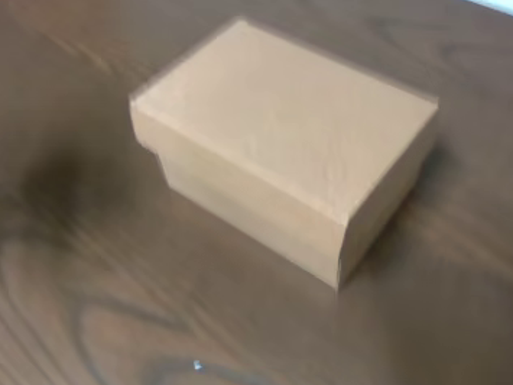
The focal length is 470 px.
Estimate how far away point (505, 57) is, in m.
0.524
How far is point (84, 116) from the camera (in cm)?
50.6
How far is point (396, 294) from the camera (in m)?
0.385
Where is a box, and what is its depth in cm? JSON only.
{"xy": [288, 136], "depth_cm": 33.5}
